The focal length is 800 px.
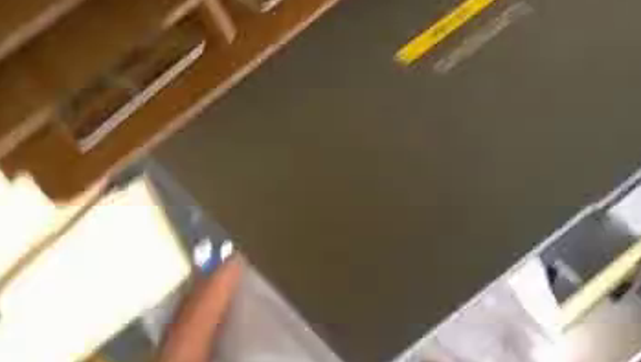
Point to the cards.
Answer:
(131, 81)

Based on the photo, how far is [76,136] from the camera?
27.4 cm

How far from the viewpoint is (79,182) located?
0.300m

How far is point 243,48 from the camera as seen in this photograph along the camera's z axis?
319 mm

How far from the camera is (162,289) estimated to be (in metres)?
0.711

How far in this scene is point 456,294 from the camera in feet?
1.205

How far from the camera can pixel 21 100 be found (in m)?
0.288
